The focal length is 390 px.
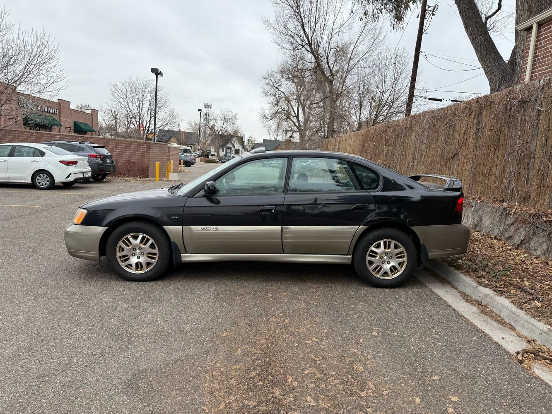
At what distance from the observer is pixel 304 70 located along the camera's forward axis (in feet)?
109

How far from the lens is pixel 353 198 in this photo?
452 centimetres

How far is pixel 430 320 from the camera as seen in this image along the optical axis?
373 cm

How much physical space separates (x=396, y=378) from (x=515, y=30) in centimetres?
1234

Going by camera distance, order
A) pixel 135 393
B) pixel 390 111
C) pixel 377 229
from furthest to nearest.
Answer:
pixel 390 111, pixel 377 229, pixel 135 393

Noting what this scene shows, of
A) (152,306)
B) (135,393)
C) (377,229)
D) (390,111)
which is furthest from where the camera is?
(390,111)

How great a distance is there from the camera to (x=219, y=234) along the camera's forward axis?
445 centimetres

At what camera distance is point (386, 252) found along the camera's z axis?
14.8 ft

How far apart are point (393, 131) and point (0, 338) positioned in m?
10.9

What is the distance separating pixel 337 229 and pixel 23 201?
358 inches

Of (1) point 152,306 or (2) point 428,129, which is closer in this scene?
(1) point 152,306

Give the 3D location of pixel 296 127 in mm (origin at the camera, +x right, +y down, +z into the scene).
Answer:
(2464, -9488, 46250)

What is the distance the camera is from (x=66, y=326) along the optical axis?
3.36 meters

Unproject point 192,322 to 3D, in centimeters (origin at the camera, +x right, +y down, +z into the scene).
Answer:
(-75, 105, 352)

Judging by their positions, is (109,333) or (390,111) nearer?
(109,333)

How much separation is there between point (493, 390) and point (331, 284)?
220 cm

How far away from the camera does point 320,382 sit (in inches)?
105

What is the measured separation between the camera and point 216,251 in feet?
14.8

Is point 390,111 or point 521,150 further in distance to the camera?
point 390,111

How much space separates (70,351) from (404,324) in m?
2.84

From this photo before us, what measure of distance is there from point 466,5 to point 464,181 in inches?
320

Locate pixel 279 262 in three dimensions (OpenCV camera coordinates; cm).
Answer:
(5, 67, 473)

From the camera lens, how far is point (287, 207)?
14.6 ft
